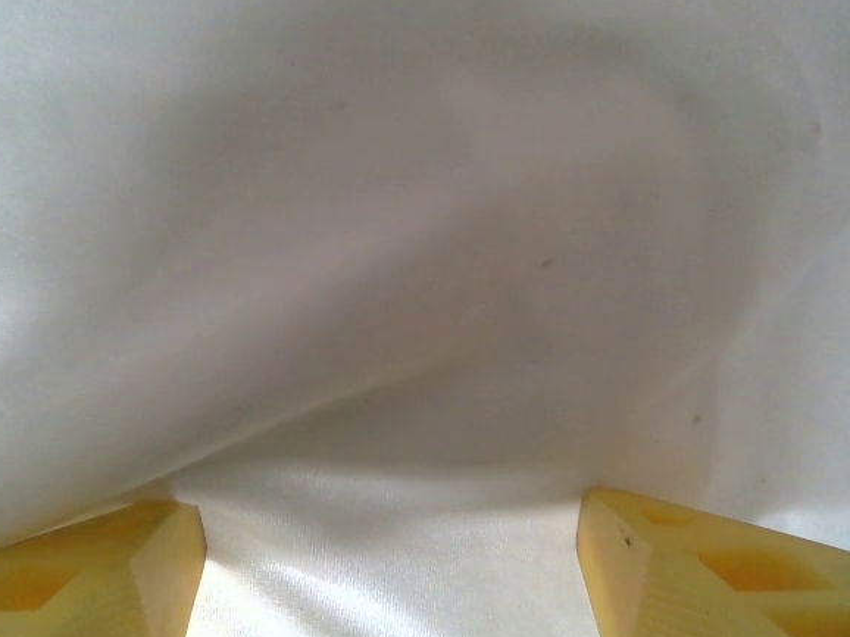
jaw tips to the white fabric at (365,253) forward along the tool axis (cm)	0.9
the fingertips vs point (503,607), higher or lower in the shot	higher
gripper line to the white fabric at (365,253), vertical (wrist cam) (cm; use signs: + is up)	4.3
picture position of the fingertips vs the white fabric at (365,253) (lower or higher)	lower
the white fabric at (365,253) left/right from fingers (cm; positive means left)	0.4
